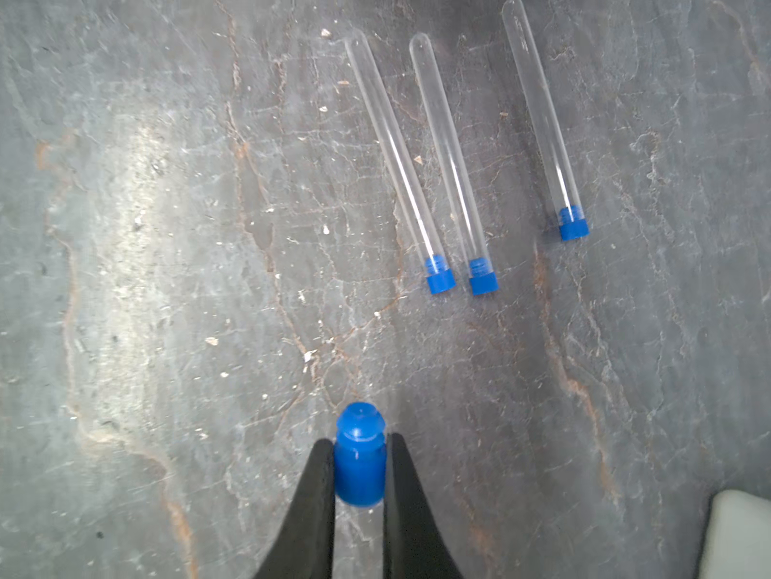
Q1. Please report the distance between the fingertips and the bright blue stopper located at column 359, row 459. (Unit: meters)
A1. 0.009 m.

